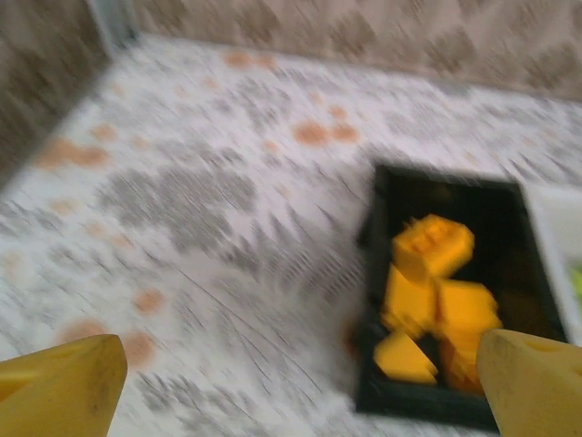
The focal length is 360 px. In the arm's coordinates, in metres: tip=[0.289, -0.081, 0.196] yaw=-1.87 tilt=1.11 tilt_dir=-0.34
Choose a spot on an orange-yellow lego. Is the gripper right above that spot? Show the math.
Orange-yellow lego: at (435, 246)
Where the gripper would land: (277, 435)
Error right in the picture ≈ 0.111 m
Error up in the picture ≈ 0.114 m
Picture right, in the arm's axes = (cos(yaw), sin(yaw)) = (cos(-1.87), sin(-1.87)) = (-0.295, -0.956)
Picture up, in the arm's axes = (-sin(yaw), cos(yaw)) = (0.956, -0.295)
Move = error right × picture right + error up × picture up = 0.111 × (-0.295, -0.956) + 0.114 × (0.956, -0.295) = (0.076, -0.140) m
New position = tip + move = (0.289, -0.081) + (0.076, -0.140) = (0.365, -0.221) m
Length of the move = √(0.076² + (-0.140)²) = 0.159 m
Lined up (within 0.02 m)? 0.159 ≥ 0.02, so no
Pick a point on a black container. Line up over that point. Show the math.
Black container: at (489, 207)
Where the gripper would land: (277, 435)
Error right in the picture ≈ 0.170 m
Error up in the picture ≈ 0.156 m
Picture right, in the arm's axes = (cos(yaw), sin(yaw)) = (cos(-1.87), sin(-1.87)) = (-0.295, -0.956)
Picture up, in the arm's axes = (-sin(yaw), cos(yaw)) = (0.956, -0.295)
Move = error right × picture right + error up × picture up = 0.170 × (-0.295, -0.956) + 0.156 × (0.956, -0.295) = (0.099, -0.209) m
New position = tip + move = (0.289, -0.081) + (0.099, -0.209) = (0.388, -0.290) m
Length of the move = √(0.099² + (-0.209)²) = 0.231 m
Already lined up (within 0.02 m)? 0.231 ≥ 0.02, so no
